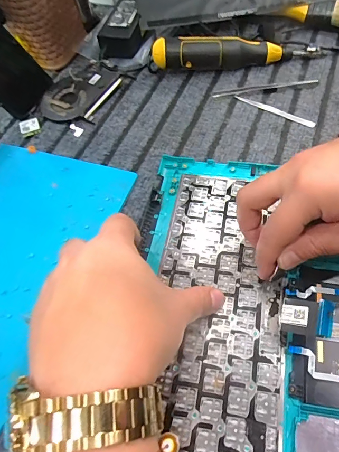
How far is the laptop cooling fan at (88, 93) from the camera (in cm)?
41.7
